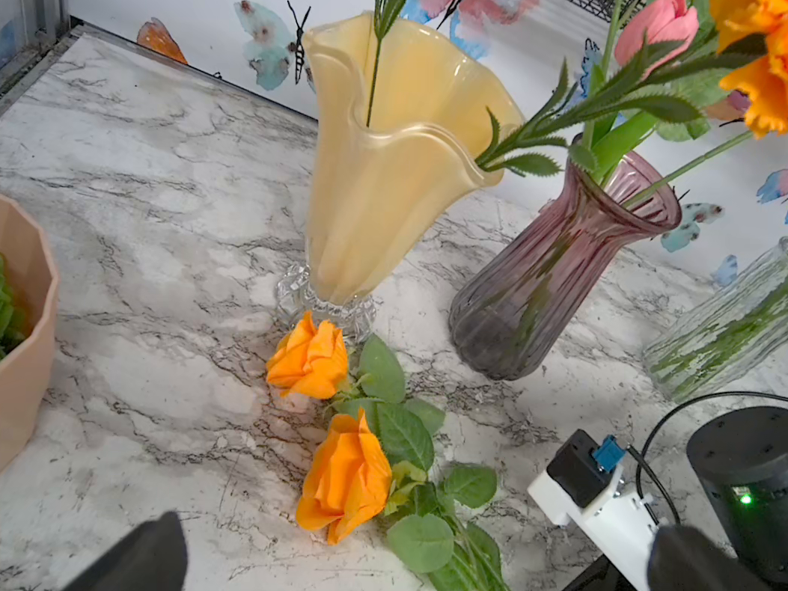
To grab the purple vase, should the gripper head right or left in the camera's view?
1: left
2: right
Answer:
2
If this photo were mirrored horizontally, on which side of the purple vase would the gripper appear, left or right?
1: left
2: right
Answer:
2
